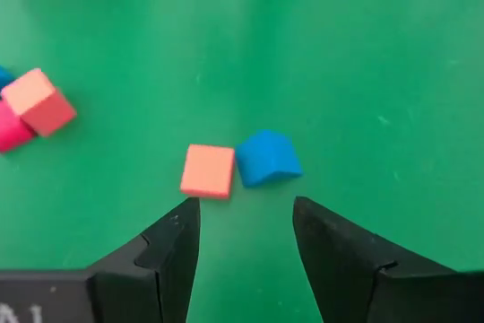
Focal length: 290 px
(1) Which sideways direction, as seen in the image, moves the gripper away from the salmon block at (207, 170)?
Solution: Right.
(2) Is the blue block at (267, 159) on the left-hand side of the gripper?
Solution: Nope.
